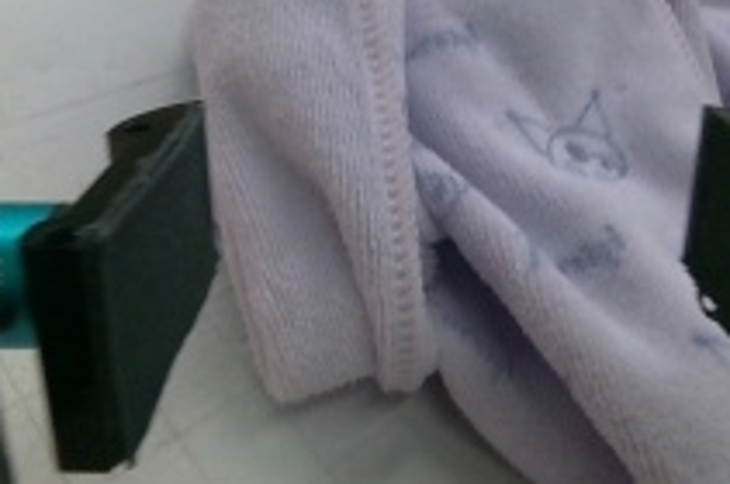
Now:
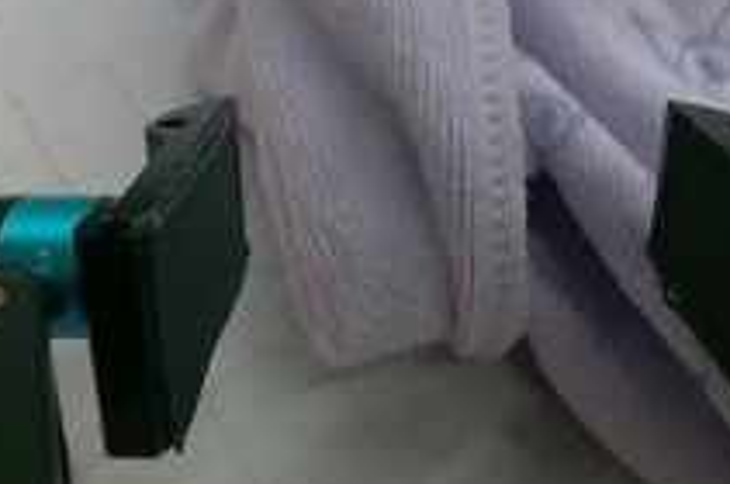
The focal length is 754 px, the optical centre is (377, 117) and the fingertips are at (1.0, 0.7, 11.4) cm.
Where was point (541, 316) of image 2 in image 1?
[446, 352]
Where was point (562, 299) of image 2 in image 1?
[463, 338]
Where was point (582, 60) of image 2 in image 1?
[467, 148]
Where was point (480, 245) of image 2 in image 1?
[386, 290]
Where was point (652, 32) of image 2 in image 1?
[524, 125]
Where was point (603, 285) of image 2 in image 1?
[499, 325]
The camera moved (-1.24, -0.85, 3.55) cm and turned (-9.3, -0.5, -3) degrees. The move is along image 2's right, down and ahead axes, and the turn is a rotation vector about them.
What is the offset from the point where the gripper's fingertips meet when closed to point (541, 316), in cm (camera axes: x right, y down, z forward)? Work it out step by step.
In image 1: (446, 352)
Lens distortion: small
Without the rotation = (446, 352) rotated by (9.3, 0.5, 3) degrees = (441, 227)
Parallax in x = 441 - 541 = -100 px
Pixels from centre = 441 - 377 = 64 px
Depth = (focal length * move right - pixels from centre * move ahead) / parallax = (754 * (-1.24) - 64 * 3.55) / (-100) = (-934.96 - 227.2) / (-100) = -1162.16 / (-100) = 11.6 cm
Right of the camera = (x - centre x) * depth / focal length = (541 - 377) * 11.6 / 754 = 2.5 cm
Down from the camera = (y - centre y) * depth / focal length = (316 - 117) * 11.6 / 754 = 3.1 cm
Offset = (right, down, depth) - fingertips = (2.5, 3.1, 11.6) - (1.0, 0.7, 11.4) = (1.5, 2.4, 0.2) cm
Would the fingertips close on that exact spot? no
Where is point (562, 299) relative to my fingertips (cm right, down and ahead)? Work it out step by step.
In image 1: (463, 338)
Lens distortion: small
Without the rotation = (463, 338) rotated by (9.3, 0.5, 3) degrees = (459, 214)
Parallax in x = 459 - 562 = -103 px
Pixels from centre = 459 - 377 = 82 px
Depth = (focal length * move right - pixels from centre * move ahead) / parallax = (754 * (-1.24) - 82 * 3.55) / (-103) = (-934.96 - 291.1) / (-103) = -1226.06 / (-103) = 11.9 cm
Right of the camera = (x - centre x) * depth / focal length = (562 - 377) * 11.9 / 754 = 2.9 cm
Down from the camera = (y - centre y) * depth / focal length = (299 - 117) * 11.9 / 754 = 2.9 cm
Offset = (right, down, depth) - fingertips = (2.9, 2.9, 11.9) - (1.0, 0.7, 11.4) = (1.9, 2.2, 0.5) cm
Would the fingertips close on that exact spot? no
